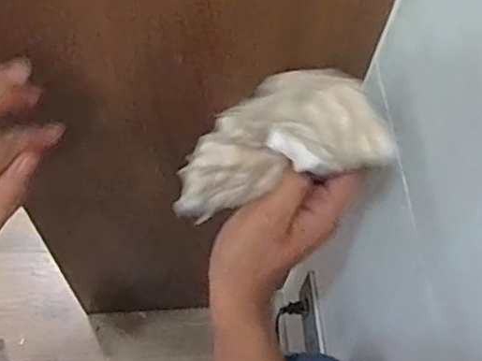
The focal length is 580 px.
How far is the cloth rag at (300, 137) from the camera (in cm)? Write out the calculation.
Edge pixels: (173, 206), (394, 135)
True size ~ 17.6 cm
Size in the image = sqrt((394 - 173)**2 + (206 - 135)**2) = 232 px
Depth = focal length * true size / size in the image = 580 * 17.6 / 232 = 44.0 cm
